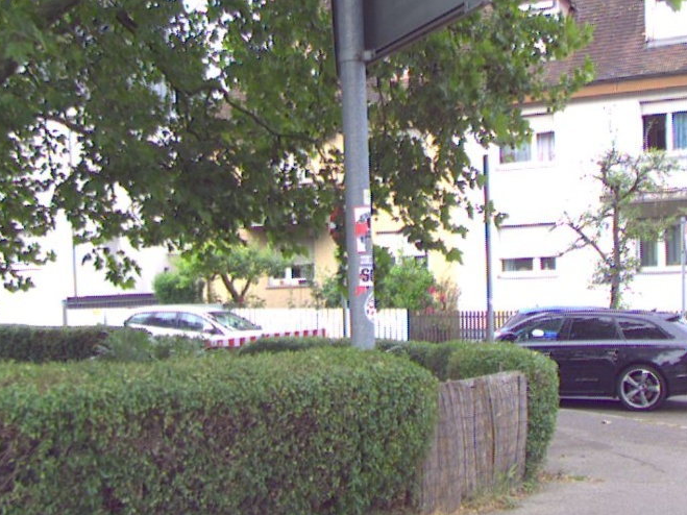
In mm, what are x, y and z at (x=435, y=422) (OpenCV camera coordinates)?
(553, 976, 6322)

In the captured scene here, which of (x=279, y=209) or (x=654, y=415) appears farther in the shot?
(x=654, y=415)

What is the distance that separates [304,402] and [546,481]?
142 inches

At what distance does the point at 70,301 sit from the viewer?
3080cm

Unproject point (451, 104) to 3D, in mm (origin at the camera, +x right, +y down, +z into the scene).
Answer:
(919, -1250, 9043)

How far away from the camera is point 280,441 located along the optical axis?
523cm

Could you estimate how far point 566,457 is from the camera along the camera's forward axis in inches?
378

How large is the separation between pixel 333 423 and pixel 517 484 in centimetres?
251

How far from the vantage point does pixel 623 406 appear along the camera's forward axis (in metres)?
15.6

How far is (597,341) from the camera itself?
51.3 feet

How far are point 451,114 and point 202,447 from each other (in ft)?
16.1

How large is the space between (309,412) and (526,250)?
2374 cm

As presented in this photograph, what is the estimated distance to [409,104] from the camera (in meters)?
10.5

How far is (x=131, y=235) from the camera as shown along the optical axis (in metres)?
11.5

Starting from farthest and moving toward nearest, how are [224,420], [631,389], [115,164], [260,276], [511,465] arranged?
1. [260,276]
2. [631,389]
3. [115,164]
4. [511,465]
5. [224,420]

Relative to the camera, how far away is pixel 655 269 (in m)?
26.9

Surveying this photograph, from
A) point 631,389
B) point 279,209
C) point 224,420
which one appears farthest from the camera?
point 631,389

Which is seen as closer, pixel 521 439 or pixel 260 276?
pixel 521 439

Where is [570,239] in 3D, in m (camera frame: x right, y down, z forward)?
(5.15, -0.39, 24.08)

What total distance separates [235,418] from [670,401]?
12.5m

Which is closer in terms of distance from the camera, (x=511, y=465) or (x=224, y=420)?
(x=224, y=420)

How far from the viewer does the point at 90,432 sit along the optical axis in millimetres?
4454

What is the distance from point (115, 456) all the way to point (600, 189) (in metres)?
24.4
